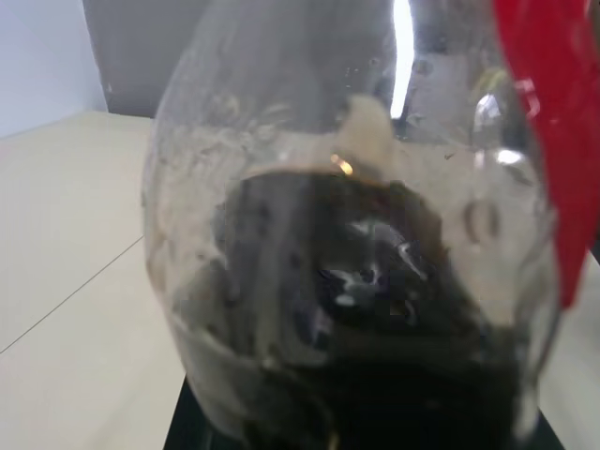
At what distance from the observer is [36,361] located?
0.21 m

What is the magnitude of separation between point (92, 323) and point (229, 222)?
0.512 feet

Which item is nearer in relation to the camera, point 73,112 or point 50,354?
point 50,354

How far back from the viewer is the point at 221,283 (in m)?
0.12

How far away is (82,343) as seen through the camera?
22.6cm

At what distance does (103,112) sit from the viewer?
2.276 feet

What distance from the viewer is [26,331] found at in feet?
0.77

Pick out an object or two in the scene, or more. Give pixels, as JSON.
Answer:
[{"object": "drink", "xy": [375, 310]}]

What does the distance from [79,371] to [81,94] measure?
64.6 centimetres

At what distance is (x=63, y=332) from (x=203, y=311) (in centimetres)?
17.6

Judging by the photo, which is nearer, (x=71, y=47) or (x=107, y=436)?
(x=107, y=436)

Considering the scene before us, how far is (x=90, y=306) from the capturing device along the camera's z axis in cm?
25.5

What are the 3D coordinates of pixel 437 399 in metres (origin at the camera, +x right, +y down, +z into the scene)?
(0.026, 0.033, 0.069)

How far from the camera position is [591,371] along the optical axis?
0.22 metres

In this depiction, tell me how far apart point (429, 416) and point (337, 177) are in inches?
3.52

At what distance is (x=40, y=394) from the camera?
0.645 feet

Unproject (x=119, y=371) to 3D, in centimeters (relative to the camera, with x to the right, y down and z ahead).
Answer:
(-10.2, 8.3, 20.9)

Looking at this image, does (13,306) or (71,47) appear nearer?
(13,306)
